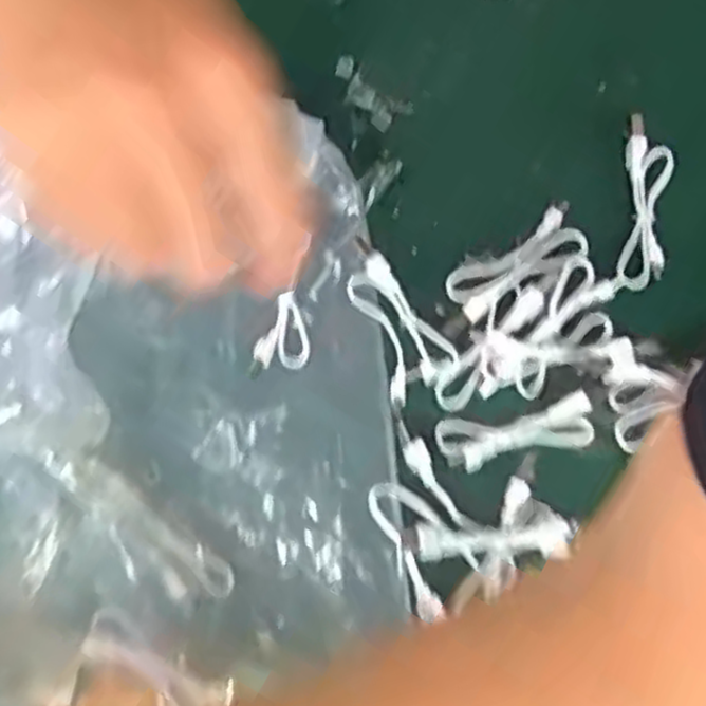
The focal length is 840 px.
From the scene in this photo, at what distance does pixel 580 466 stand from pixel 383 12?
0.785ft

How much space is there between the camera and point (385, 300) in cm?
37.2

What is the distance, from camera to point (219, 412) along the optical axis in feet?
1.229

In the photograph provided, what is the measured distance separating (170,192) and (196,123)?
0.069 ft

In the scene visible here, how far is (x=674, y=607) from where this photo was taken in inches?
7.54

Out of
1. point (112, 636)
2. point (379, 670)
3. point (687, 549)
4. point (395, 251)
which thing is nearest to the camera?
point (687, 549)

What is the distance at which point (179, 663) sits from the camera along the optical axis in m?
0.337

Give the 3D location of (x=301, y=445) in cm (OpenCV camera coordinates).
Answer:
(-2.2, 4.0, 36.9)

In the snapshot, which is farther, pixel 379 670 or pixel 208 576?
pixel 208 576

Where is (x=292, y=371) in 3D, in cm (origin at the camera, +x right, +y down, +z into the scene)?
(-2.7, 0.8, 37.5)

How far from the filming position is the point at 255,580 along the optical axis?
1.178 ft

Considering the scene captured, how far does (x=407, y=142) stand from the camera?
1.308ft

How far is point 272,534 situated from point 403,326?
4.18 inches

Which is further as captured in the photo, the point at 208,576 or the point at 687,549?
the point at 208,576

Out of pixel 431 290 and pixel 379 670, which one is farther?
pixel 431 290

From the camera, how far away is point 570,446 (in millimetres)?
350

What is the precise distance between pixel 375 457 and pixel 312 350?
5.5 centimetres

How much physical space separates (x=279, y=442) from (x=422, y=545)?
0.079 meters

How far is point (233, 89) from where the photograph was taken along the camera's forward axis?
0.226m

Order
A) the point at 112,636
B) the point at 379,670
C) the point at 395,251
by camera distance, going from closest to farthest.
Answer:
the point at 379,670 → the point at 112,636 → the point at 395,251

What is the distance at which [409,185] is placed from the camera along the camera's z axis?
394 mm

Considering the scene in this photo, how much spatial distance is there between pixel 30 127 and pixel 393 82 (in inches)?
8.51

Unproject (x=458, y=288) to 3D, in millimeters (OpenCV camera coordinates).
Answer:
(46, -29, 369)
